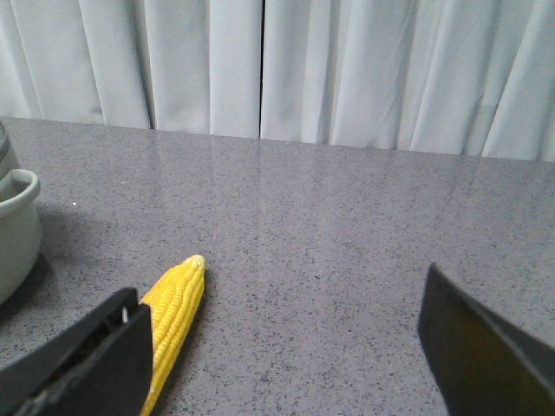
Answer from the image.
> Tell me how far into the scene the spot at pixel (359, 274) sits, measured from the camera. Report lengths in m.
It's 0.465m away.
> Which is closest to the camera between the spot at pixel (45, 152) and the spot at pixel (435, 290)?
The spot at pixel (435, 290), by the look of it.
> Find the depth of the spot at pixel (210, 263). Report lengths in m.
Looks like 0.468m.
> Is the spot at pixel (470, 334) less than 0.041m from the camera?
no
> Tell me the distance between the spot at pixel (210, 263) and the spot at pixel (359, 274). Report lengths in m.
My estimate is 0.163m.
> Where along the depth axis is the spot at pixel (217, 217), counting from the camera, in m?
Looks like 0.547m.
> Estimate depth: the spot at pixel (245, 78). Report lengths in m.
About 0.720m from the camera.
